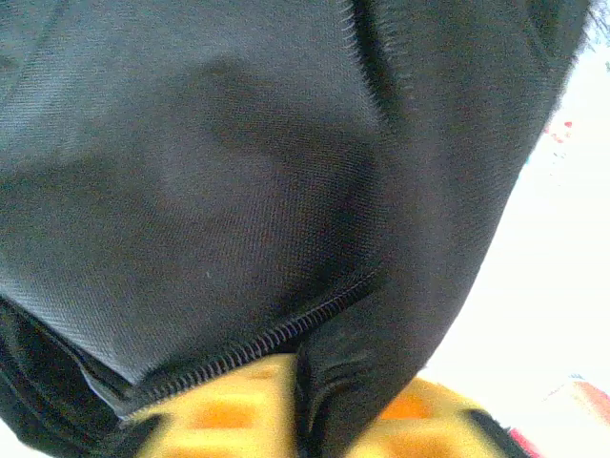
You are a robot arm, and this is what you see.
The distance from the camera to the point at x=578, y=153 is 16 centimeters.
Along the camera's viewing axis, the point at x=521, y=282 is 18 centimeters out.
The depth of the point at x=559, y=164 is 16 centimeters.
